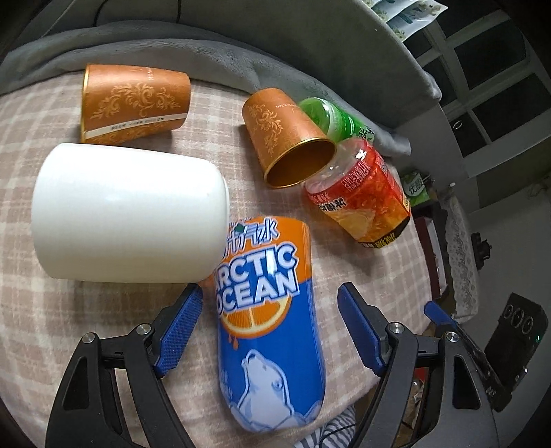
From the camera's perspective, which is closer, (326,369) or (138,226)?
(138,226)

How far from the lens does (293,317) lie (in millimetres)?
97

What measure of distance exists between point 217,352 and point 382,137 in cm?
40.8

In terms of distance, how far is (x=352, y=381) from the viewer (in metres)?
0.18

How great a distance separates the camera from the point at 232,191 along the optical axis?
6.94 inches

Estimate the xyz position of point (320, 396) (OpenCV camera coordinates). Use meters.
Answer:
(0.026, 0.089, 0.086)

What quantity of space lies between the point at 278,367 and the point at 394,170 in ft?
1.48

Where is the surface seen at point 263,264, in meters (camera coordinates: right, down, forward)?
(-0.004, 0.017, 0.104)

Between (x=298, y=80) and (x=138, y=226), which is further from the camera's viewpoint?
(x=298, y=80)

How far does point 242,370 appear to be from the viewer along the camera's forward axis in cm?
8.7

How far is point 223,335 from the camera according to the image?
10.2 cm

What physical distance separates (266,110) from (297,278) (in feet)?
0.47

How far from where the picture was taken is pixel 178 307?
0.291 feet

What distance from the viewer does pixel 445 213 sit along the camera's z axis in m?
0.83

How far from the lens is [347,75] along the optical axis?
257 millimetres

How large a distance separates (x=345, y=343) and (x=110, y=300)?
211mm

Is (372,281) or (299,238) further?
(372,281)

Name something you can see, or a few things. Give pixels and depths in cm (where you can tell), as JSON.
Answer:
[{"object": "white cup", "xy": [127, 214], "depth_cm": 6.8}, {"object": "pink checked blanket", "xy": [41, 327]}, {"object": "red-labelled clear cup", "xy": [365, 193]}]
